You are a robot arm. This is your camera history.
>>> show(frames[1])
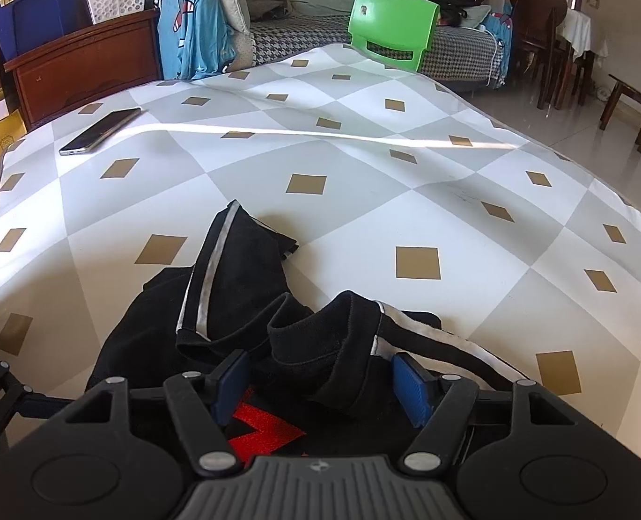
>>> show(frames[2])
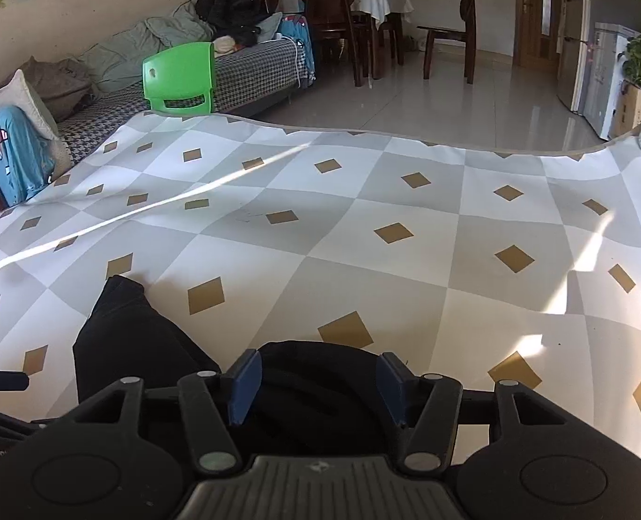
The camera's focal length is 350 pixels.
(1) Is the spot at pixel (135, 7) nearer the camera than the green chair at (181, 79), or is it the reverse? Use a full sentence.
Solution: Looking at the spot at pixel (135, 7) and the green chair at (181, 79), the camera sits closer to the green chair at (181, 79).
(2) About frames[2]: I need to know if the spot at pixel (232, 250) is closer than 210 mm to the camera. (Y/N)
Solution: N
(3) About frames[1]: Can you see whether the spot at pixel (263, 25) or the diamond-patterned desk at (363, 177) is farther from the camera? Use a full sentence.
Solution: Of the spot at pixel (263, 25) and the diamond-patterned desk at (363, 177), the more remote from the camera is the spot at pixel (263, 25).
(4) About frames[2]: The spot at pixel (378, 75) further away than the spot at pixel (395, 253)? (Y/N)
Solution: Y
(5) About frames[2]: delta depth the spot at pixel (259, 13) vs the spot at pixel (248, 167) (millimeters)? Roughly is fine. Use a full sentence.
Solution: Compared with the spot at pixel (248, 167), the spot at pixel (259, 13) is farther from the lens by 1028 mm.
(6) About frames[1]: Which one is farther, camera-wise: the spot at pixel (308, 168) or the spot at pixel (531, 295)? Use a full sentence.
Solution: Given the spot at pixel (308, 168) and the spot at pixel (531, 295), the farther one from the lens is the spot at pixel (308, 168).
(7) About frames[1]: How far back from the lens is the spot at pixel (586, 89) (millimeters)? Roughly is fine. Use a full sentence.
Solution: Relative to the camera, the spot at pixel (586, 89) sits at a depth of 2173 mm.
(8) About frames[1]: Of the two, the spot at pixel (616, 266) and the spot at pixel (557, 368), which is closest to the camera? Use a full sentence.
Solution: When the spot at pixel (616, 266) and the spot at pixel (557, 368) are compared by distance to the camera, the closer is the spot at pixel (557, 368).
